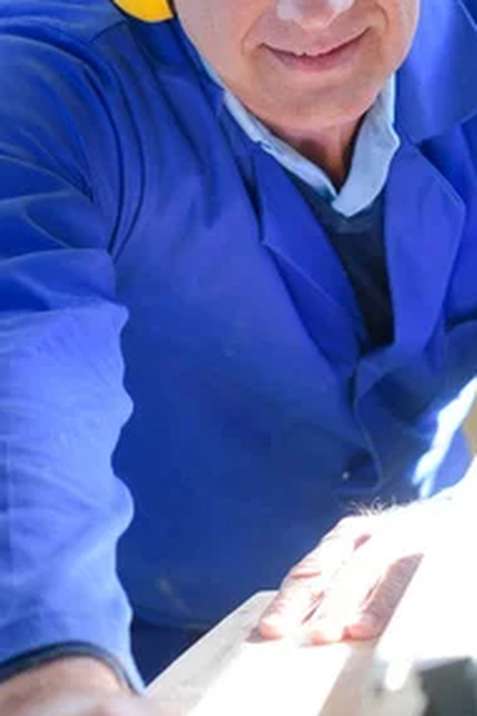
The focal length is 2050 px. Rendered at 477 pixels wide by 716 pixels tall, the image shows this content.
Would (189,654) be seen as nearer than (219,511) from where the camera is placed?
Yes

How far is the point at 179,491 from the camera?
1.85 metres

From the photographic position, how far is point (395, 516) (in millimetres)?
1538

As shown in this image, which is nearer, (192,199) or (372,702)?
(372,702)

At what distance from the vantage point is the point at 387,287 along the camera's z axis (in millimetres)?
1810

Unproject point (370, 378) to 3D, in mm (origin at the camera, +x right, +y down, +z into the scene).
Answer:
(116, 18, 1802)

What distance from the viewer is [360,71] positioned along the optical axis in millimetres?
1625

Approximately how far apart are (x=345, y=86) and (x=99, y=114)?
20 centimetres

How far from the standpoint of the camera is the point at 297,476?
1.86m

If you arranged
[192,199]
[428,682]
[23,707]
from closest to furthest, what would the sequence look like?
[428,682]
[23,707]
[192,199]

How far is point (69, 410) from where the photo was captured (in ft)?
4.63

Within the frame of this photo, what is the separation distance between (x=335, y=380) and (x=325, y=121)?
0.26 metres

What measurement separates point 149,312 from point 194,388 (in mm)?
86

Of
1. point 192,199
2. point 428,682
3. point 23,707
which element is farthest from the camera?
point 192,199

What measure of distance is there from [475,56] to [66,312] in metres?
0.50

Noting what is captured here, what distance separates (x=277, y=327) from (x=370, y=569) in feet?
1.26

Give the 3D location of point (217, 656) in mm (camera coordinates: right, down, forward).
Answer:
(-14, 200, 1380)

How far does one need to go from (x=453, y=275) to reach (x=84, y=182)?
15.1 inches

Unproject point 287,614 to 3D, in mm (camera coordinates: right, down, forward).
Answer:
(34, 177, 1420)

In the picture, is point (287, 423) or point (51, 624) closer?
point (51, 624)

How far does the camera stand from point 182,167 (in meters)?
1.71

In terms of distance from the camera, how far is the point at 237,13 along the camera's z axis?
5.23 ft

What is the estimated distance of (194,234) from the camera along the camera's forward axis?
1.73 meters
